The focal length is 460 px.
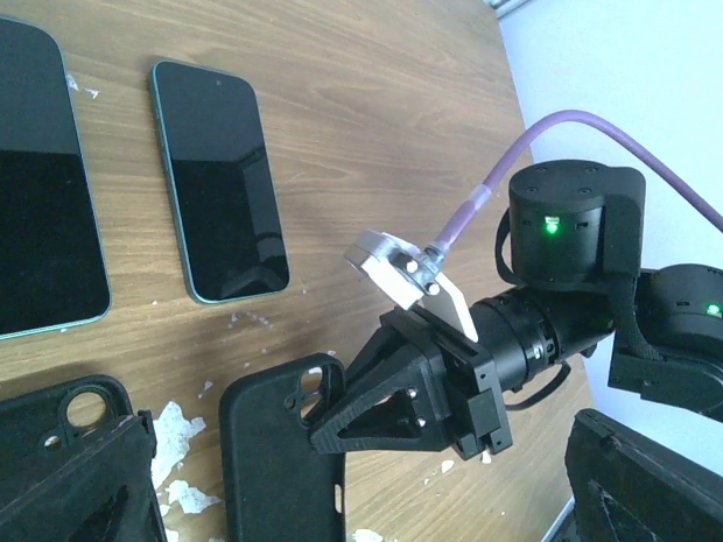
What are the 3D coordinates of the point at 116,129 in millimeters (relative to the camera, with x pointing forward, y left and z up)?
(247, 134, 77)

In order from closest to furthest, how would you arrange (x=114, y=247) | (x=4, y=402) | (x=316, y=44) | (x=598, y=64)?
(x=4, y=402)
(x=114, y=247)
(x=316, y=44)
(x=598, y=64)

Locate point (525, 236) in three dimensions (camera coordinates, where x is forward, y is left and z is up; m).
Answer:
(0.259, -0.092, 0.020)

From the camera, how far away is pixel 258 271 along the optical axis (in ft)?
0.943

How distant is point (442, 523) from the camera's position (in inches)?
14.81

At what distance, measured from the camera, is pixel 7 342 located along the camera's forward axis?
0.633ft

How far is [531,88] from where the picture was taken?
29.83 inches

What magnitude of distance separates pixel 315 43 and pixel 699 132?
1.813 ft

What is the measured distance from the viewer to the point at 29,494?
64 millimetres

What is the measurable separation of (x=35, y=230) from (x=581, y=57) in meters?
0.766

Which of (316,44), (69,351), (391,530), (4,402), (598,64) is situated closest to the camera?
(4,402)

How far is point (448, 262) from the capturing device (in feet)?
1.526

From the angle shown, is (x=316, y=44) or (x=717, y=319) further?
(x=316, y=44)

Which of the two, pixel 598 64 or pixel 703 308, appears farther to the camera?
pixel 598 64

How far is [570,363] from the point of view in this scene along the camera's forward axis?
651 millimetres

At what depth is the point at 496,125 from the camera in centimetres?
63.0

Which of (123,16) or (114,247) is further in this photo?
(123,16)

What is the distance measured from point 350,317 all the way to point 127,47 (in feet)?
0.739

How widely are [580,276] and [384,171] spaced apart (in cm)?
21.4

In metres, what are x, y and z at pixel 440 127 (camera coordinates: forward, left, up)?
(0.514, -0.088, 0.160)

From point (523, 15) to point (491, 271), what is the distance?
0.490 m

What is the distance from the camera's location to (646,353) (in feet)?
0.810

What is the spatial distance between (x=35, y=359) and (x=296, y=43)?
0.295m
